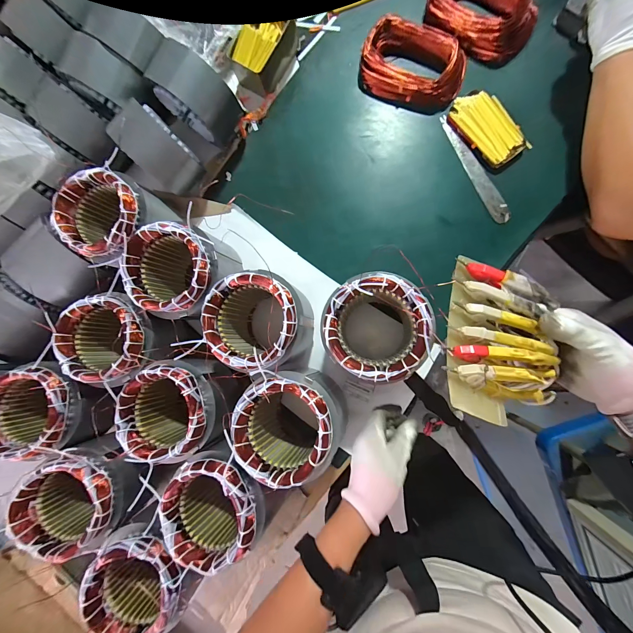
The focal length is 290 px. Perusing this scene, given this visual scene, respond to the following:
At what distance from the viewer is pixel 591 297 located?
1257 millimetres

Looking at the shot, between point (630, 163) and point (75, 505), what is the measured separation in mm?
1019

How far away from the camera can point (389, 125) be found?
0.561 m

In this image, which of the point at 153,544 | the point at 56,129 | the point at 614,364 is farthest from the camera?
the point at 56,129

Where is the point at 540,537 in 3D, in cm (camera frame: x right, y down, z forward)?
(41.3, 40.7, 53.5)

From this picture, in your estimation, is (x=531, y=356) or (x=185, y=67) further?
(x=185, y=67)

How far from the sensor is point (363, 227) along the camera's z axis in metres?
0.570

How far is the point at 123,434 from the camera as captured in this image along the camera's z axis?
43.4 centimetres

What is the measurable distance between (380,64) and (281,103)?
20.0 centimetres

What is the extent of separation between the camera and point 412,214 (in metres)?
0.548

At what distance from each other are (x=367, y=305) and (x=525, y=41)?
1.875 ft

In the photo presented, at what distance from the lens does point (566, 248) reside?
0.822 meters

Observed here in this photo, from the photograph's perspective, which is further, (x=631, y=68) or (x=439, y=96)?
(x=439, y=96)

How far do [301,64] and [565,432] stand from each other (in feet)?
2.991

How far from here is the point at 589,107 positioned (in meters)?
0.467

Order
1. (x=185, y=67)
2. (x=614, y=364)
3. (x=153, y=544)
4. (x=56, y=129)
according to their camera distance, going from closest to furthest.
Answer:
(x=614, y=364) < (x=153, y=544) < (x=185, y=67) < (x=56, y=129)

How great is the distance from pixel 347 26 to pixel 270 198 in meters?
0.387

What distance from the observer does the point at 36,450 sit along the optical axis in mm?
431

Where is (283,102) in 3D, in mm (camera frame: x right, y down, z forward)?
(-66, -434, 589)

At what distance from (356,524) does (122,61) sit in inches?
32.15

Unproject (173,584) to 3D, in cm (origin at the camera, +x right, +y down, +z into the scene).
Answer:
(-19.8, 37.1, 40.1)

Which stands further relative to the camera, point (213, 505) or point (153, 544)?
point (213, 505)

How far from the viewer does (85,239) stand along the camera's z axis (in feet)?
1.667
